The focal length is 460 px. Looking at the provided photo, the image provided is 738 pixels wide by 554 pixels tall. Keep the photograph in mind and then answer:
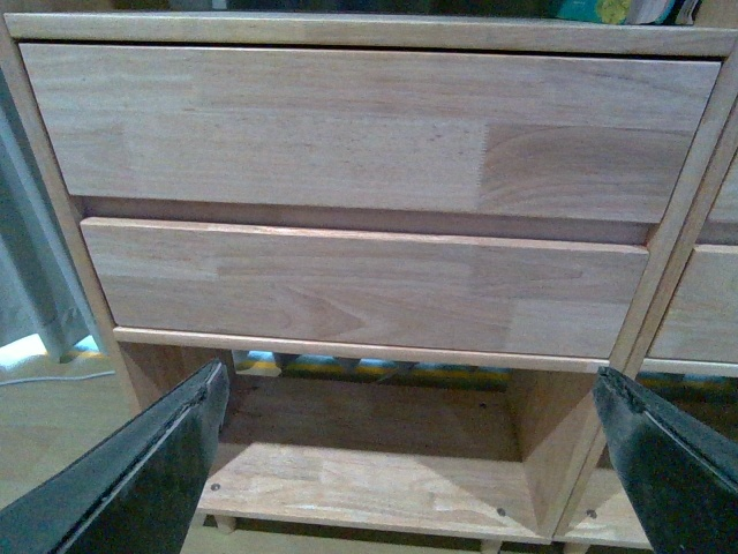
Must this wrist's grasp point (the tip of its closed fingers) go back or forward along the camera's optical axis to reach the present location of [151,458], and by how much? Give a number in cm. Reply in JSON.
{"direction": "back", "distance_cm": 3.0}

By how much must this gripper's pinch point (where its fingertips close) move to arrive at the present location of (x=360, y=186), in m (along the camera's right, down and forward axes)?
(-0.016, -0.106, 0.302)

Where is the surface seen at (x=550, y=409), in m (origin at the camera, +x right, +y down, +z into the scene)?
(0.264, 0.181, 0.663)

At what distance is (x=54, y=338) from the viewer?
1084 mm

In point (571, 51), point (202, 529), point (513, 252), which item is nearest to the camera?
point (571, 51)

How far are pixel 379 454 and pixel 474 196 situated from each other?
0.553 m

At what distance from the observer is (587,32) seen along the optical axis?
1.079 feet

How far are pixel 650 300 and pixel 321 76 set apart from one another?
0.373 metres

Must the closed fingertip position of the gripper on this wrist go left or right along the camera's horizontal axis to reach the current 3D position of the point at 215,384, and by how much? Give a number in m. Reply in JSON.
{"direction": "left", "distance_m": 0.040}

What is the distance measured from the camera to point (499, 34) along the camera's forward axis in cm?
33.3

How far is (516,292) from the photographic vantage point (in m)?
0.449

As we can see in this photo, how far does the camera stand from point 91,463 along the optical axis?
0.068 m

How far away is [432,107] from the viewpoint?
363 mm

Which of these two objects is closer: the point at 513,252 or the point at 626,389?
the point at 626,389

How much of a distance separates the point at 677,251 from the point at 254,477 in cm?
67.4

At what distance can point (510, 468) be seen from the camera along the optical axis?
0.780 m

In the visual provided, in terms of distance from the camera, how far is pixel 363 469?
77.5 centimetres

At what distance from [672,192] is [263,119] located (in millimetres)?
349

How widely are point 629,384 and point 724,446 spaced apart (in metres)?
0.019

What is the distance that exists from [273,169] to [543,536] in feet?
2.143

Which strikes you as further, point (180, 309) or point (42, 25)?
point (180, 309)

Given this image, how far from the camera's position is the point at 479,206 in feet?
1.326

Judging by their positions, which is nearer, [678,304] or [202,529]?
[678,304]

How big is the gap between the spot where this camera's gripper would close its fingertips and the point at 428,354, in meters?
0.403

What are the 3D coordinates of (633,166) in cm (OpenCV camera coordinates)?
(21.9, -9.6, 37.6)

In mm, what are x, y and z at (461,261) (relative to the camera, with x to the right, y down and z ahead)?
(88, -21, 434)

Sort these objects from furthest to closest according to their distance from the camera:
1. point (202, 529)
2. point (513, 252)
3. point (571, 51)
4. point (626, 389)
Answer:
1. point (202, 529)
2. point (513, 252)
3. point (571, 51)
4. point (626, 389)
